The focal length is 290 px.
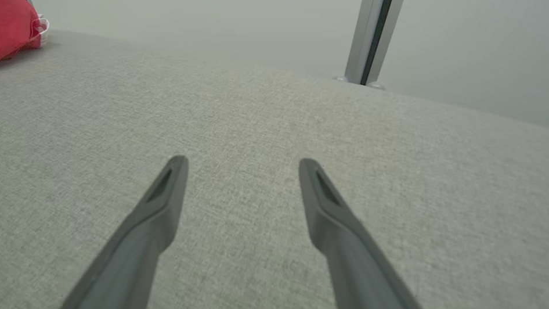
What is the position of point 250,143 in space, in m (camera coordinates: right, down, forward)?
(-0.017, -0.008, 0.200)

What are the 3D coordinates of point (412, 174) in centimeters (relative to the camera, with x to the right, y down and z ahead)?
(8.8, 1.3, 19.0)

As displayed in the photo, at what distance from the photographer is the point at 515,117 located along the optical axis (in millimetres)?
531

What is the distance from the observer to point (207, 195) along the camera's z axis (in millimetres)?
160

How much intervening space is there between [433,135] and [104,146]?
0.806 feet

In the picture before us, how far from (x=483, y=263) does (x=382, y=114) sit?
0.459ft

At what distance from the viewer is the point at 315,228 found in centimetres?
8.7

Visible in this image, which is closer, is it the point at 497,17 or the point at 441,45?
the point at 497,17

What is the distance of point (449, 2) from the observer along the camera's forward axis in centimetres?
47.1

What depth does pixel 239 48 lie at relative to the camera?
64.6 cm

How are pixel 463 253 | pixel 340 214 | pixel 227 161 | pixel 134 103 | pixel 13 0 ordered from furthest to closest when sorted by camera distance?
pixel 13 0 > pixel 134 103 > pixel 227 161 > pixel 463 253 > pixel 340 214

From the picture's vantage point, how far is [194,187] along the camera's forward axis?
16.4 cm

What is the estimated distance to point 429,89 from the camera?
1.845 feet

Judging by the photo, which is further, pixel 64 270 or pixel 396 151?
pixel 396 151

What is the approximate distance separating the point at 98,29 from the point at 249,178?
2.843ft

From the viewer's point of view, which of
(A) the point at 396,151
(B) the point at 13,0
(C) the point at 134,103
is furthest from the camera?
(B) the point at 13,0

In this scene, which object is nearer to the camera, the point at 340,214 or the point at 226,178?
the point at 340,214

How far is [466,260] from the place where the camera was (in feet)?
0.472

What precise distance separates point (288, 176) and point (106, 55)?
0.292 m

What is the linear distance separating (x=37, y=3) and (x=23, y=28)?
0.770 metres

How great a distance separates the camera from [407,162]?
19.9 cm

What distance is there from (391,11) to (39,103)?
54.0cm

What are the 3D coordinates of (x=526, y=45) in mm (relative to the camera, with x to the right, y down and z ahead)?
(398, -172, 467)
